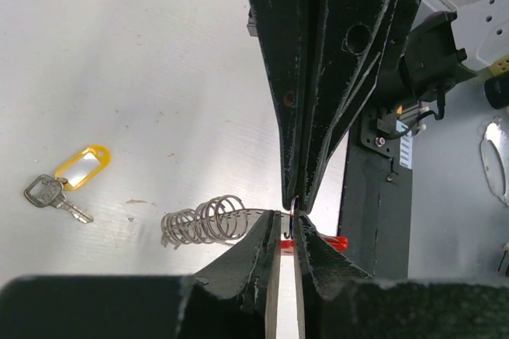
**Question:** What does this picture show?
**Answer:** A close-up view past black gripper fingers shows a light tabletop with a tagged key, a coiled metal wire and a red item, with dark equipment at the right.

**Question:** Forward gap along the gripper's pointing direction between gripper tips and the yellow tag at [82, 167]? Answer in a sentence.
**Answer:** Depth-wise, along the approach, the yellow tag at [82, 167] lies in front of the fingers by 4.2 in.

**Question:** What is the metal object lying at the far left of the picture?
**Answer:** It is a silver key.

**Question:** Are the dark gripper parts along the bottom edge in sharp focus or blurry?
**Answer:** Blurry

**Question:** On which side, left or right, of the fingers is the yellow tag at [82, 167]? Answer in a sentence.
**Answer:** To reach the yellow tag at [82, 167], the hand has to go left.

